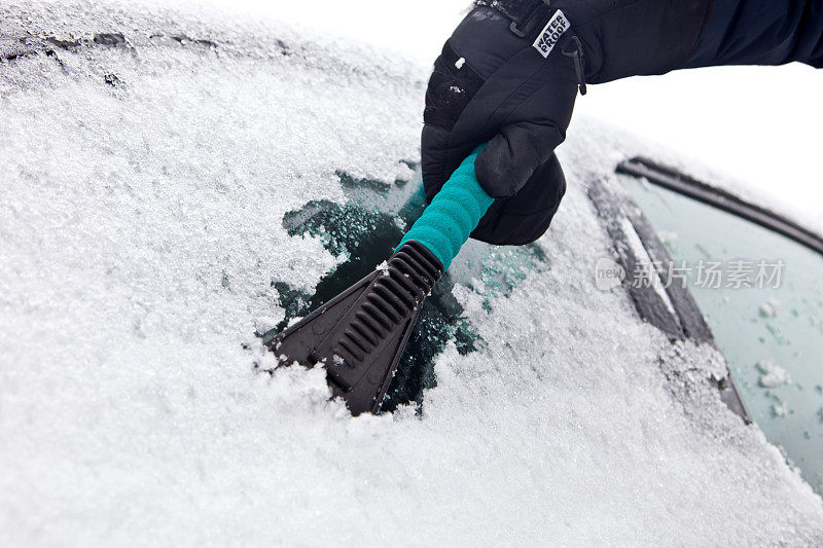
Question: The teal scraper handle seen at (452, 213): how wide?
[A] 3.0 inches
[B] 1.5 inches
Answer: B

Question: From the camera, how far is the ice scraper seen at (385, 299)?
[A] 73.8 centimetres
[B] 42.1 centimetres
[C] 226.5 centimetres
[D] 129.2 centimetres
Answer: B

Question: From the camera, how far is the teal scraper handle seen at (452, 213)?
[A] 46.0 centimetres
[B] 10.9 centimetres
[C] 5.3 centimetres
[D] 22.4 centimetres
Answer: A

